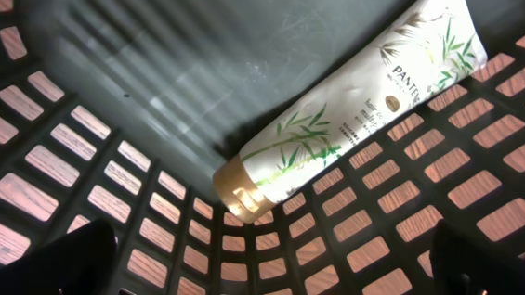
If the robot turns its camera a little to the right, does the white Pantene tube move toward the middle of the view? yes
Where would the white Pantene tube land, bottom or top, once the image is given a quarter-turn clockwise? bottom
